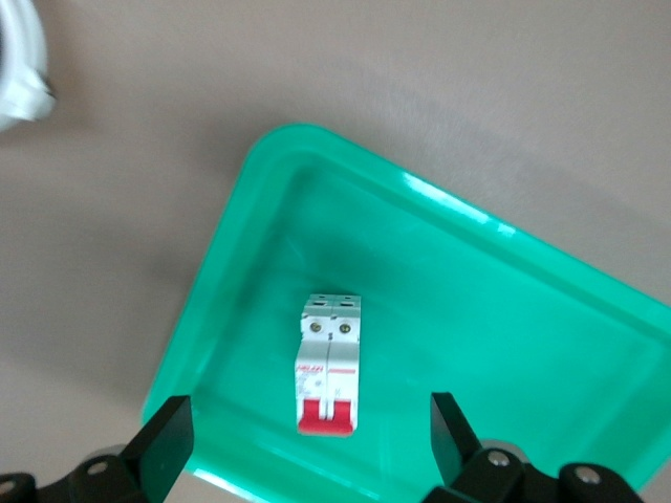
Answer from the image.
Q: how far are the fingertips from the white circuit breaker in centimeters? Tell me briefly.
Close to 6.3 centimeters.

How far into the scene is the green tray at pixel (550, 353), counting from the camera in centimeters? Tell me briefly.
That's 28.5 centimeters.

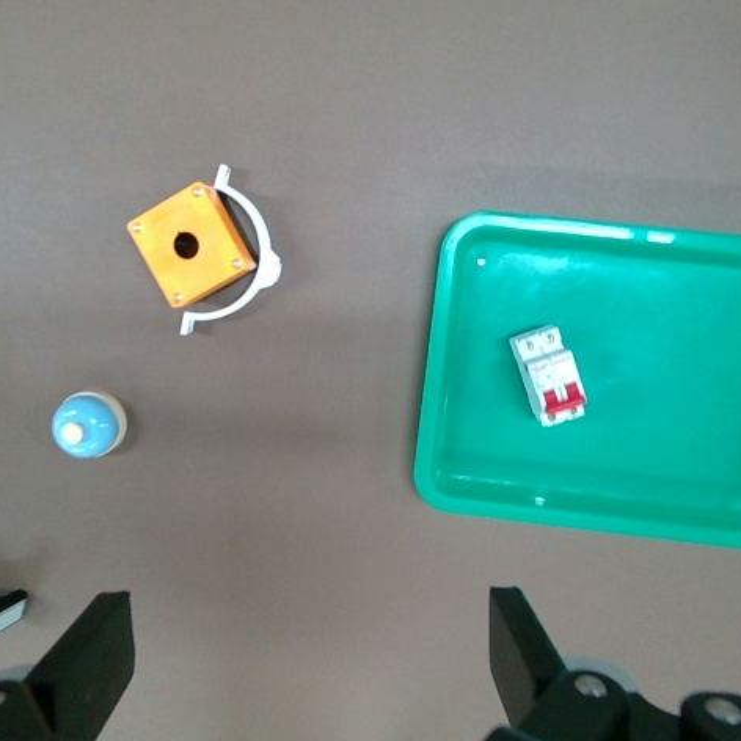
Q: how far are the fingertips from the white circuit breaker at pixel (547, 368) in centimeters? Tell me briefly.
Close to 36.3 centimeters.

